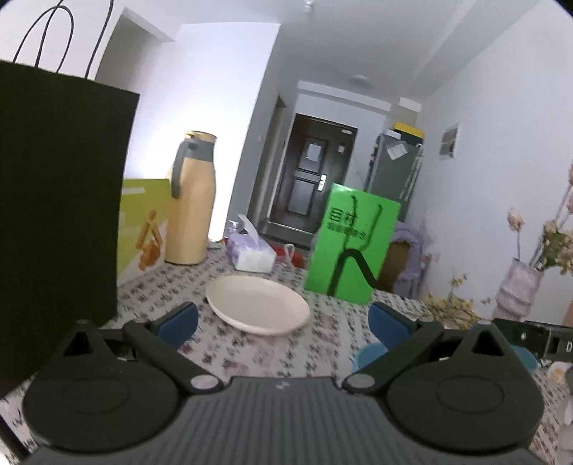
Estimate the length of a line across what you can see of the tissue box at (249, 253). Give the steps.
Actual span ≈ 15.5 cm
Edge pixels: (232, 233), (266, 273)
Span in the image = √((266 - 232)² + (273 - 233)²) = 52 px
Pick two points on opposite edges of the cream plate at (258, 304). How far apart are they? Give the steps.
Actual span ≈ 20.5 cm
Edge pixels: (205, 292), (309, 320)
Span in the image = √((309 - 205)² + (320 - 292)²) = 108 px
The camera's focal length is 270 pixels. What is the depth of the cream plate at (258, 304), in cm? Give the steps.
Depth = focal length · actual span / span in the image = 270 · 20.5 / 108 = 51.2 cm
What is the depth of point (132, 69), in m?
2.86
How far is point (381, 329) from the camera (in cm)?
11.8
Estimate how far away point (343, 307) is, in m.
0.65
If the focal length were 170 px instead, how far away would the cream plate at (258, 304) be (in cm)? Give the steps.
Depth = focal length · actual span / span in the image = 170 · 20.5 / 108 = 32.3 cm
